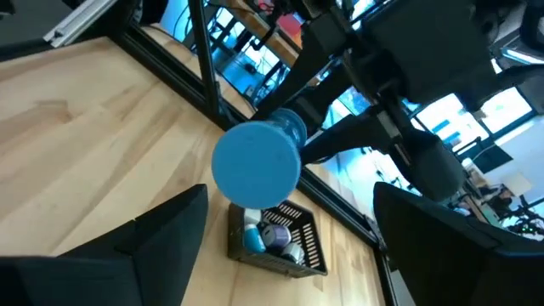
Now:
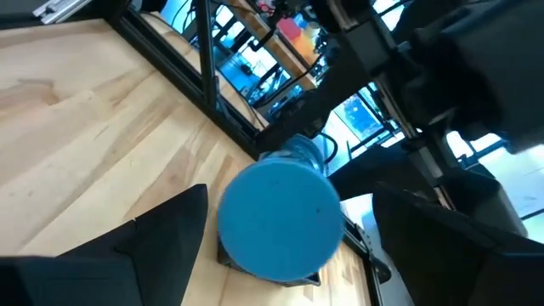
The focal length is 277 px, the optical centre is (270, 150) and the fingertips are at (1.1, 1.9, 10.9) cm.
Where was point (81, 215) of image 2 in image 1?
[100, 221]
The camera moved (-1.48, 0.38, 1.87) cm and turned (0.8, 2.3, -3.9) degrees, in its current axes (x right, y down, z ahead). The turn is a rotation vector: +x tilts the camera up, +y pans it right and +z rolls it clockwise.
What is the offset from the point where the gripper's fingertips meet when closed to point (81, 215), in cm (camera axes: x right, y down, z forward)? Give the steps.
In image 1: (100, 221)
Lens distortion: small
Without the rotation = (100, 221) rotated by (-0.8, -2.3, 3.9) degrees = (79, 215)
Disparity in x = 79 - 81 = -2 px, too small to triangulate
Depth by eye ~ 25.6 cm
Right of the camera ~ -17.7 cm
Down from the camera ~ 6.1 cm
Offset = (right, down, depth) - fingertips = (-17.7, 6.1, 25.6) - (1.1, 1.9, 10.9) = (-18.8, 4.2, 14.7) cm
Would the fingertips close on that exact spot? no
